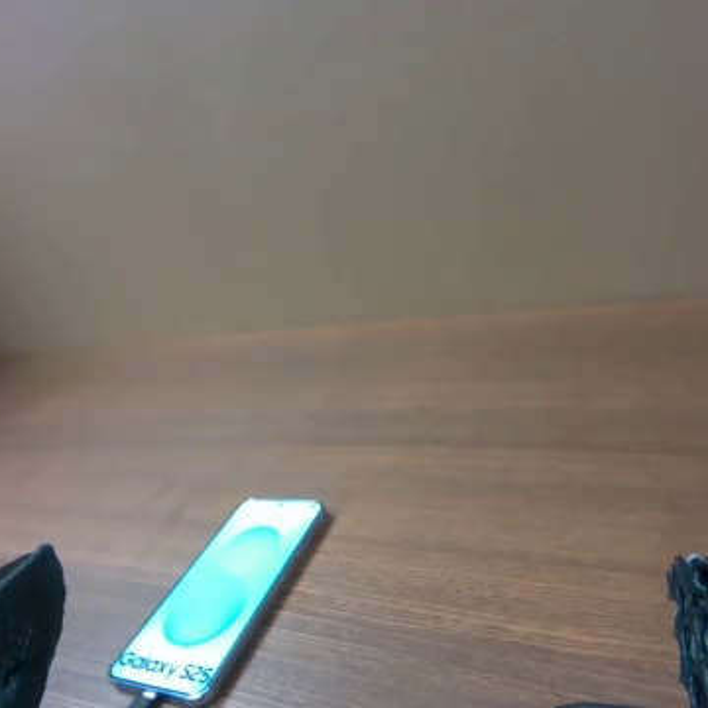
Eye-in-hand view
Query: Robot, how far are your fingertips from the phone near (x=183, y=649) (cm)? Format: JSON
Result: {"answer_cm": 28.8}
